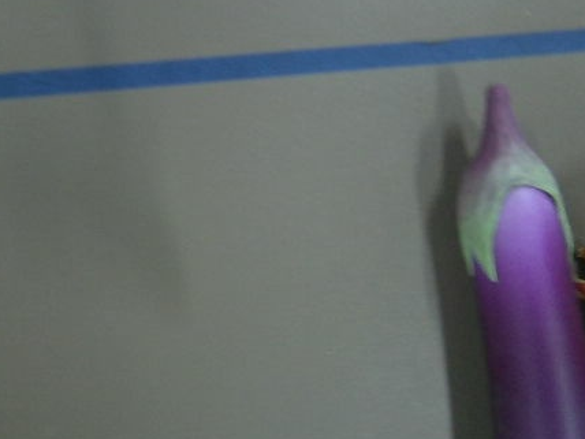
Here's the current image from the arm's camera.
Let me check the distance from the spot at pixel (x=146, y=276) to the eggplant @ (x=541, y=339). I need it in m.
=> 0.152
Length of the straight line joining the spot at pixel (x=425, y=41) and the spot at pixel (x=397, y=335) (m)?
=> 0.123
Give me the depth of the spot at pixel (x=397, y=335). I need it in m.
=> 0.272
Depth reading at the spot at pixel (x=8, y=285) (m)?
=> 0.240
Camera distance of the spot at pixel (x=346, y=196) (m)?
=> 0.264
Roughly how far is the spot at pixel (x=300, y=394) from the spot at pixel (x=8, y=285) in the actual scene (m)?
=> 0.125
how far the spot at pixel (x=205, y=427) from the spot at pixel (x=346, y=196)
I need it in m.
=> 0.111
